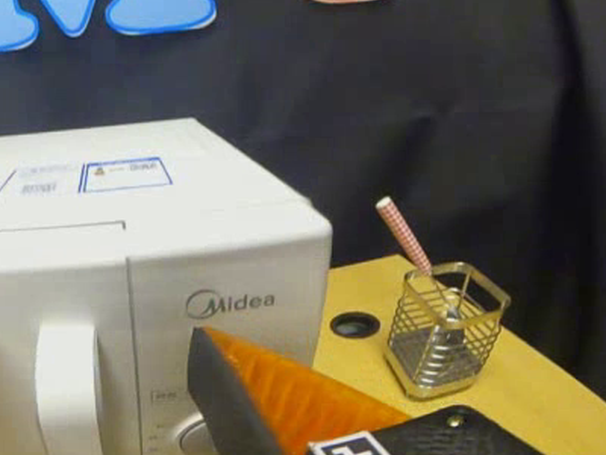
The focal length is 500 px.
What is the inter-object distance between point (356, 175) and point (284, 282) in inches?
19.50

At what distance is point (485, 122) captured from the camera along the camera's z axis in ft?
2.208

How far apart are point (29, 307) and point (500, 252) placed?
2.382 feet

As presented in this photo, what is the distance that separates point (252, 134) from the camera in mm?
593

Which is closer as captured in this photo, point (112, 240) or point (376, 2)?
point (112, 240)

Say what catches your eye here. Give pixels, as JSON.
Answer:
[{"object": "wire holder", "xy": [444, 331]}, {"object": "handle", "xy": [70, 420]}]

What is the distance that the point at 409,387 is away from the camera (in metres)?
0.390

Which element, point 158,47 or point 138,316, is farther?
point 158,47

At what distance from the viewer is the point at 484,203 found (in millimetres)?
707

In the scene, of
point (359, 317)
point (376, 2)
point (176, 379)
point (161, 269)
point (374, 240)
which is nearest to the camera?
point (161, 269)

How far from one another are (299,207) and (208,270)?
0.154 ft

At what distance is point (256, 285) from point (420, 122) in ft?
1.789

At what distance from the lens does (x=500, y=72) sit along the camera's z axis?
659 mm

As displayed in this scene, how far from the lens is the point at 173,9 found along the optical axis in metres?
0.517

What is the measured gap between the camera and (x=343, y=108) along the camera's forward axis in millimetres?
619

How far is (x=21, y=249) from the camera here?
0.140m

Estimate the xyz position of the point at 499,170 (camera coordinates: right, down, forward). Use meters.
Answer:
(0.300, -0.076, 0.698)

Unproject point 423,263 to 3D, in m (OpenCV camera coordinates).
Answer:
(0.108, 0.038, 0.431)
